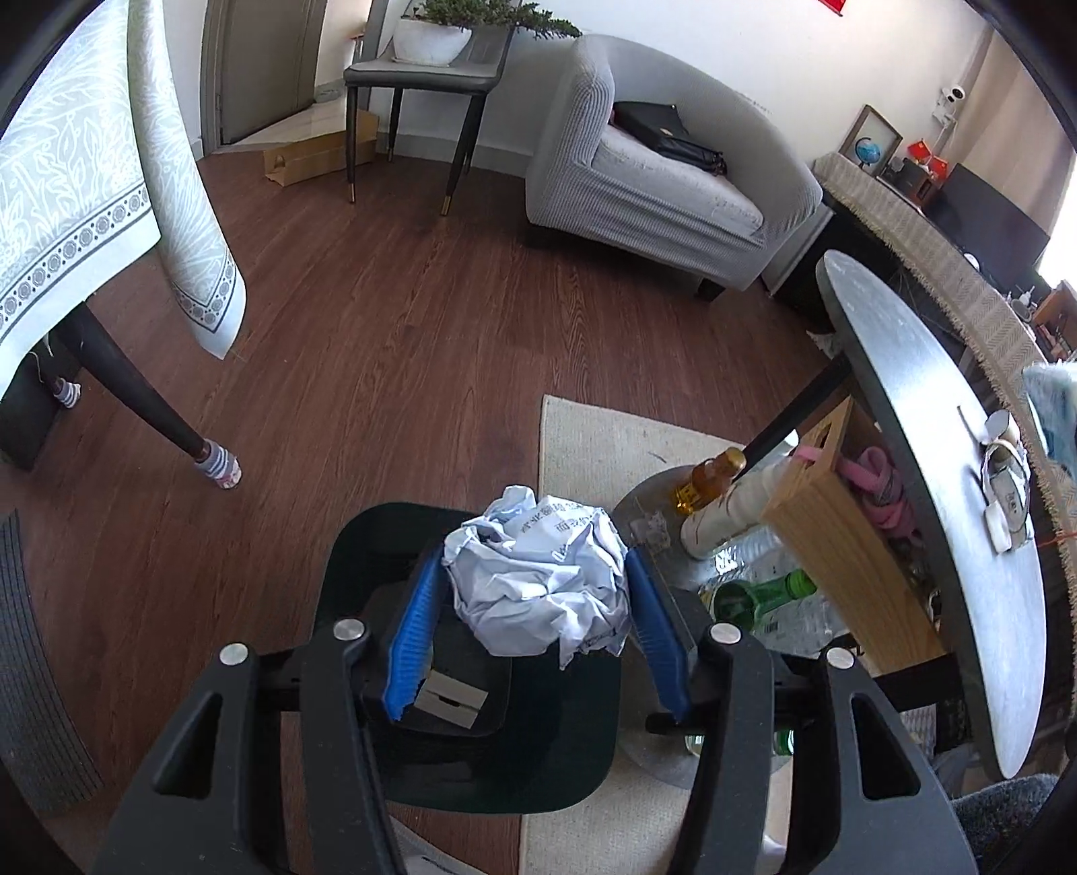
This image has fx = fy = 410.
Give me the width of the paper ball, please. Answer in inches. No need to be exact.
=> 2
